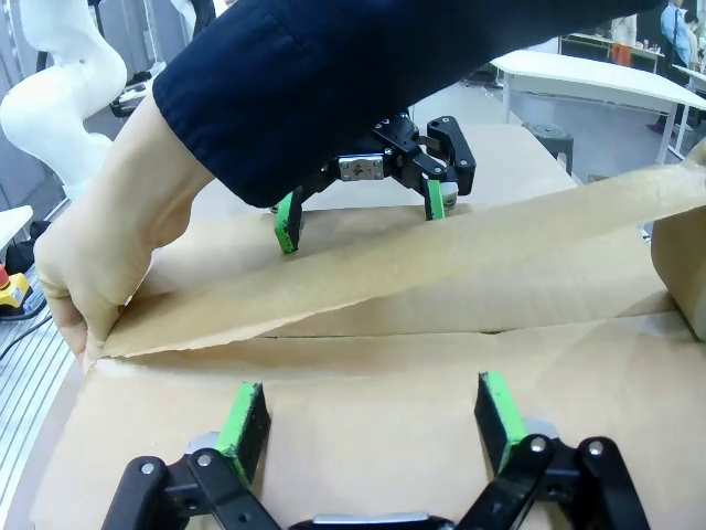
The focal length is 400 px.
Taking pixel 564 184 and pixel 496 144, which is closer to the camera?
pixel 564 184

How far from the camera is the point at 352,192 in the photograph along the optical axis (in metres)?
0.51

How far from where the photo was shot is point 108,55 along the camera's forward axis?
499 mm

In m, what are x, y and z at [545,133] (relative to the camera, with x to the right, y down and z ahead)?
(1.041, -0.767, 1.912)

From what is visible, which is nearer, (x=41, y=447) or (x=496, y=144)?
(x=41, y=447)

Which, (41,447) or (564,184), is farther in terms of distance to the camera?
(564,184)

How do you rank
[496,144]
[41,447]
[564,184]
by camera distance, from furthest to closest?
[496,144] > [564,184] > [41,447]

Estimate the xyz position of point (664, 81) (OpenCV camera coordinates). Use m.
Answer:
(1.470, -0.913, 1.313)

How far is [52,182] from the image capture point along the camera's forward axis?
280.0cm

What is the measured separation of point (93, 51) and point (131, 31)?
454.6 cm

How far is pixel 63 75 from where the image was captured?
41.5cm

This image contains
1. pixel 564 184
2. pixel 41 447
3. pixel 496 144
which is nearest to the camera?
pixel 41 447

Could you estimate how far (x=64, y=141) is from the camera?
17.78 inches

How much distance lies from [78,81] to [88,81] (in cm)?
2.3

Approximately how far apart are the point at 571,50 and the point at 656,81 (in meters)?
4.44

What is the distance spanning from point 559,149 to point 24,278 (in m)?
2.26

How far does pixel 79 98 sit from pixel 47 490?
519 mm

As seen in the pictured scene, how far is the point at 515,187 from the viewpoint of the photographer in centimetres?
50.3

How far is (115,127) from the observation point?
3.35m

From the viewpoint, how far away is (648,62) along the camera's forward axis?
12.908ft

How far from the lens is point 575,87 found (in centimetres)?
115.1

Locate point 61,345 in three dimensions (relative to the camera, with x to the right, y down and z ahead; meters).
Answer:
(-0.476, 0.115, 0.520)

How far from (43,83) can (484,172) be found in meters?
0.64
